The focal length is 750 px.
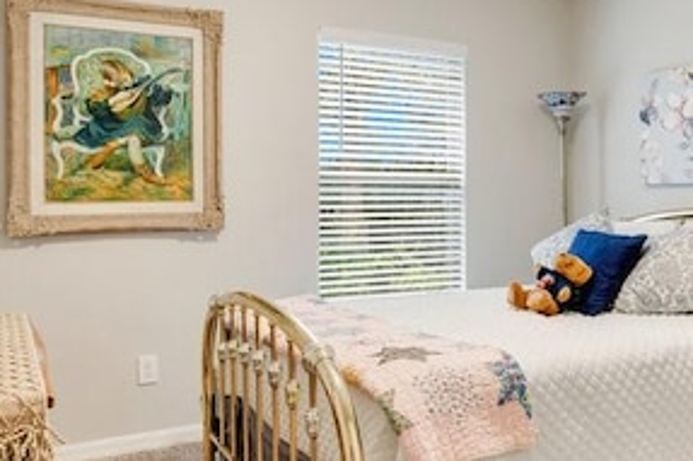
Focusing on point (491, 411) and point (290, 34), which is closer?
point (491, 411)

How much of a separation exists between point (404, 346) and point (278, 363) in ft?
1.33

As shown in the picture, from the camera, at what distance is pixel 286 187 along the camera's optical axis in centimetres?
398

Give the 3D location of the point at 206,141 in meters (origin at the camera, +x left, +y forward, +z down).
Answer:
(0.65, 3.77, -0.44)

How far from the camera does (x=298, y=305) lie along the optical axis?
10.1 ft

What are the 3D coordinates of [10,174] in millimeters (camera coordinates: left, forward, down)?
(1395, 3485, -246)

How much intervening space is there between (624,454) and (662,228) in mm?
1617

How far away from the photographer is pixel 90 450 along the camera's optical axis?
12.0 feet

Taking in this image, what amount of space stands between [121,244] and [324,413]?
1.90 m

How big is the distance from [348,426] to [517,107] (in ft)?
10.4

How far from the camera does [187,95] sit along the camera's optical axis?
3724mm

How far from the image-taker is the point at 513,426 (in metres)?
1.94

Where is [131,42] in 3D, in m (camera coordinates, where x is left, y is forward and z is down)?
(0.96, 3.62, -0.87)

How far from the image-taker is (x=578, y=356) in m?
2.17

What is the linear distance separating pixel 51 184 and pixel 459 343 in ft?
6.93

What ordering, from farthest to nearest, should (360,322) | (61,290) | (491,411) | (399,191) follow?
(399,191) > (61,290) > (360,322) > (491,411)

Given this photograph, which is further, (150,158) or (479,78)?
(479,78)

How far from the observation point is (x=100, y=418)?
3684 millimetres

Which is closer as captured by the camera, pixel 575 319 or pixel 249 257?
pixel 575 319

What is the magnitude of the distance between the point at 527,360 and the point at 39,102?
2.47 meters

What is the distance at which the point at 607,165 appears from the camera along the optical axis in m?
4.32

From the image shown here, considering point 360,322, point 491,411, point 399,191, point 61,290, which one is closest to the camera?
point 491,411

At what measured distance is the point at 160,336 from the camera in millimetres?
3767
